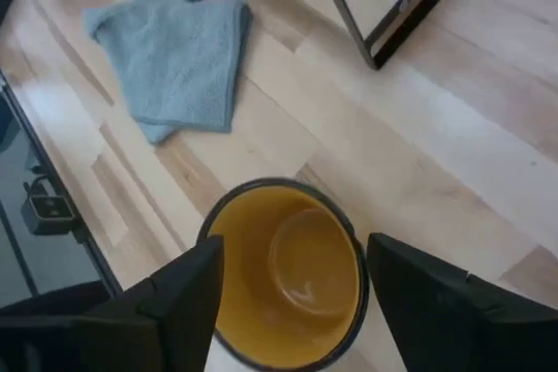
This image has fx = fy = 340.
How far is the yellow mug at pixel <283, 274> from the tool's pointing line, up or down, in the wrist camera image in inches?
down: 4.4

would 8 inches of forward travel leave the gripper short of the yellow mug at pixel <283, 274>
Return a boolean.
False

